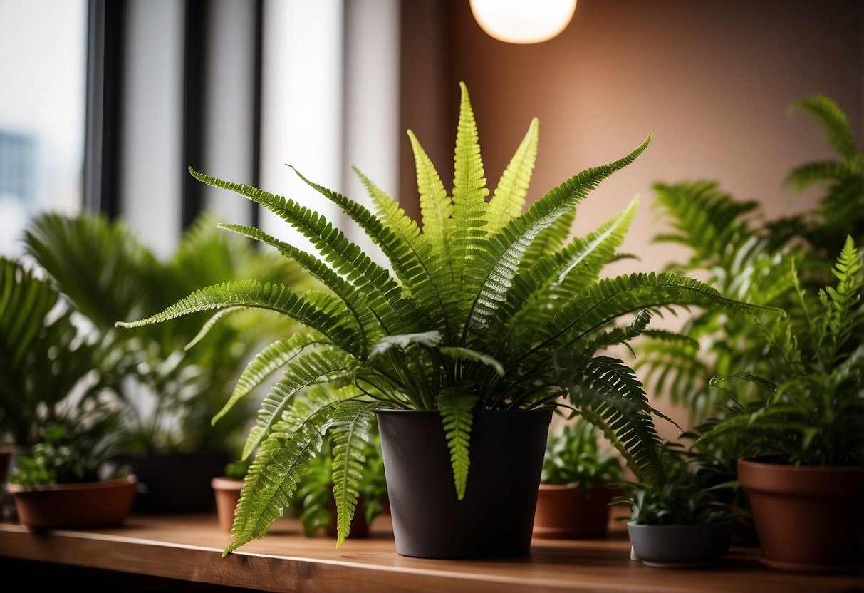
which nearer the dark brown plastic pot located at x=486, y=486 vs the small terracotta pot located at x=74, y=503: dark brown plastic pot
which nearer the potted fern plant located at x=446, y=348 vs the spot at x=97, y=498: potted fern plant located at x=446, y=348
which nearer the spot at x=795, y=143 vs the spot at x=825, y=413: spot at x=825, y=413
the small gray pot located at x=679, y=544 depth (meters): 1.21
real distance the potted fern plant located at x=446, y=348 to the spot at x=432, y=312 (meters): 0.08
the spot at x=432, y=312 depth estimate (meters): 1.27
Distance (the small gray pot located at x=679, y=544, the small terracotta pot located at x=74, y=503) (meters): 0.73
